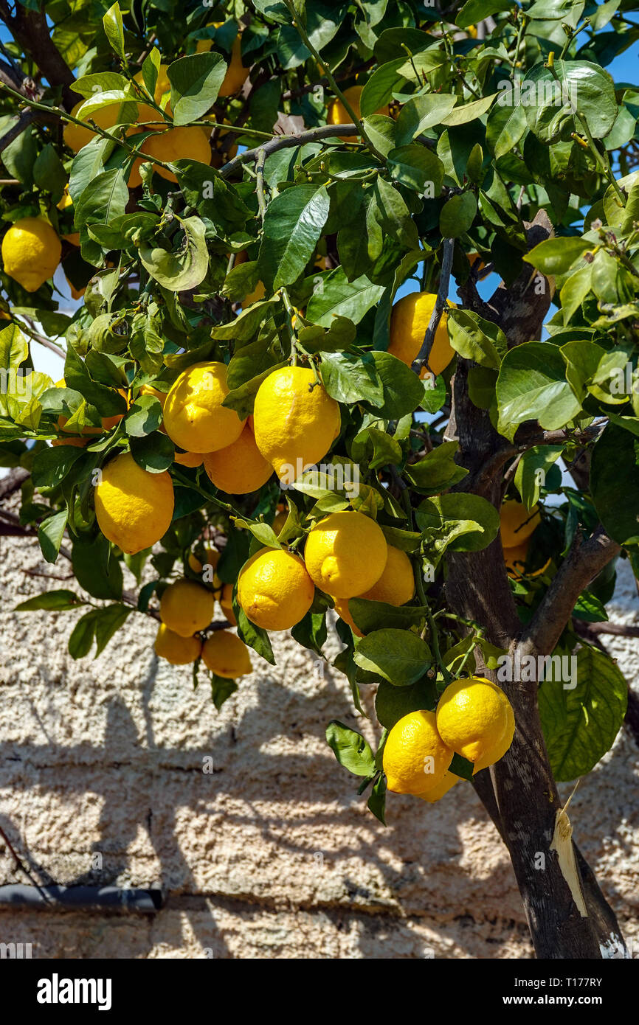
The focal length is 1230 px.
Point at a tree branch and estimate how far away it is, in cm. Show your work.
Position in the image: (286, 144)
Opposite edges: (220, 168), (355, 125)
Size in the image = sqrt((355 - 220)^2 + (168 - 125)^2) = 142 px
Real size: about 12.6 cm
Depth = focal length * real size / size in the image = 1230 * 12.6 / 142 = 109.1 cm
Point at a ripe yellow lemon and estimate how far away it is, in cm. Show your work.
Position in the image: (294, 420)
Opposite edges: (294, 367), (294, 480)
Size in the image = 480 - 367 = 113 px
Real size: about 8.6 cm
Depth = focal length * real size / size in the image = 1230 * 8.6 / 113 = 93.6 cm
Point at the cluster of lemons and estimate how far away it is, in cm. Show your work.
Position in the image: (448, 736)
Opposite edges: (388, 782), (505, 697)
Size in the image = sqrt((505 - 388)^2 + (782 - 697)^2) = 145 px
Real size: about 11.9 cm
Depth = focal length * real size / size in the image = 1230 * 11.9 / 145 = 100.9 cm
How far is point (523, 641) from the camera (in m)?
1.335
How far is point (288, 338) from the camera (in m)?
1.000
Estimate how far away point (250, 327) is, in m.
0.978
